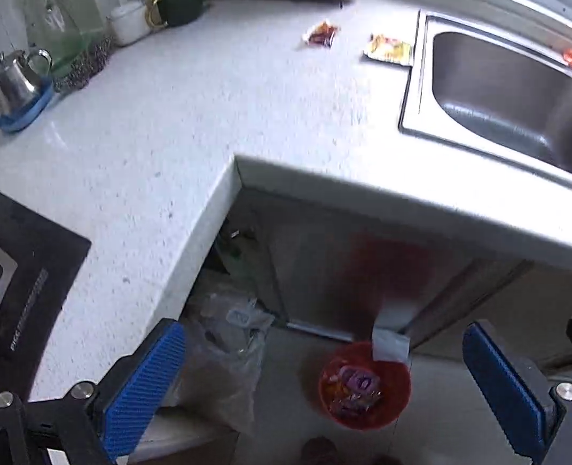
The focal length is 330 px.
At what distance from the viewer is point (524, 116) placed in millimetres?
530

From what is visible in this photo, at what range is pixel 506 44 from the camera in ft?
1.464

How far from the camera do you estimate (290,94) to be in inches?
13.97

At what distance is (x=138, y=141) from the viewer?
32.9 cm

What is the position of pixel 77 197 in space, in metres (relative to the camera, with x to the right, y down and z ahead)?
(-0.222, -0.035, 0.295)

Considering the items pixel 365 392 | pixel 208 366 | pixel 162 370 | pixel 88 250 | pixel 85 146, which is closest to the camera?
pixel 162 370

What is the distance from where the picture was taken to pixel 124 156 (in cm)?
31.9

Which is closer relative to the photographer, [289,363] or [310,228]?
[310,228]

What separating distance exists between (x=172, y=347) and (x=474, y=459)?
40.90 inches

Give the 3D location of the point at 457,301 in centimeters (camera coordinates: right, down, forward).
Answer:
(27.1, 11.3, 46.4)

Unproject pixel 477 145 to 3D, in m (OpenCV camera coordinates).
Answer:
(0.199, -0.091, 0.292)

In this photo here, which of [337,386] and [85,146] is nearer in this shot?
[85,146]

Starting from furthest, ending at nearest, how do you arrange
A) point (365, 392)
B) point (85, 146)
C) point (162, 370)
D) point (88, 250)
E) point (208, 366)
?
point (365, 392), point (208, 366), point (85, 146), point (88, 250), point (162, 370)

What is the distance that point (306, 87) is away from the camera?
36.0 cm

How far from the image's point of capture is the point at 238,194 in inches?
14.02

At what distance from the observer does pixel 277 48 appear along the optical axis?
41.7 cm

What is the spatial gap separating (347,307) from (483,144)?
43.4 centimetres

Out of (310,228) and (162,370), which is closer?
(162,370)

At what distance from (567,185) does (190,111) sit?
0.442m

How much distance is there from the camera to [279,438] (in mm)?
773

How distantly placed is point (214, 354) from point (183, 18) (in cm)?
61.5

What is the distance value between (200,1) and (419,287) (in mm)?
616

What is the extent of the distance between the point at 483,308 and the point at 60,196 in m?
0.616
